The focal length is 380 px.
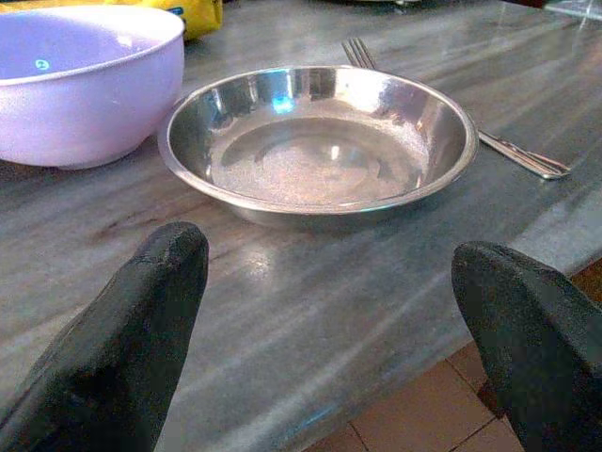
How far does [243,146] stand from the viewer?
0.230m

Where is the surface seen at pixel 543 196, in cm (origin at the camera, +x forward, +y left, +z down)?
(19.9, -12.5, -1.6)

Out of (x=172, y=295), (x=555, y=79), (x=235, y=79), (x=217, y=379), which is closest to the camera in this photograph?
(x=172, y=295)

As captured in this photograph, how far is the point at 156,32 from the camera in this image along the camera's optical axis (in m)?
0.239

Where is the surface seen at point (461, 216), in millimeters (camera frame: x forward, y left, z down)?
(188, -77, -5)

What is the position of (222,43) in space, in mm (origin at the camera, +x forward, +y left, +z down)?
(405, 87, -194)

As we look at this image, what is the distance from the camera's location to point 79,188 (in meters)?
0.208

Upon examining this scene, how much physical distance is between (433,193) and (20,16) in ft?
0.881

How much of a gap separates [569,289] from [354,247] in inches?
4.21

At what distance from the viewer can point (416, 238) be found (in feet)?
0.578

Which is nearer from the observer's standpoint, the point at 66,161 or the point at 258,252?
the point at 258,252

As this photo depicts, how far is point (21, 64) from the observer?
0.233m

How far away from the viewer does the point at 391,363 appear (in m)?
0.131

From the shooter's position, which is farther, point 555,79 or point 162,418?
point 555,79

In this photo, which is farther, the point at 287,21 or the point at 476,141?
the point at 287,21

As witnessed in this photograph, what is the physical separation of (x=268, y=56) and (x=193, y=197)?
228 mm

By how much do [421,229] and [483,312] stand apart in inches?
3.81

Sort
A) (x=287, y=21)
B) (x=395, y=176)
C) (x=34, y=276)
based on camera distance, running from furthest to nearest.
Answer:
(x=287, y=21), (x=395, y=176), (x=34, y=276)

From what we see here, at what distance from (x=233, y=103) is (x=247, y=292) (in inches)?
5.33

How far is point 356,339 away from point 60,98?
15.8 cm

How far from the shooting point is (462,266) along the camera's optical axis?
0.324 ft

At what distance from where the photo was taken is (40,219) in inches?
7.44

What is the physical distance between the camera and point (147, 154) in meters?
0.229
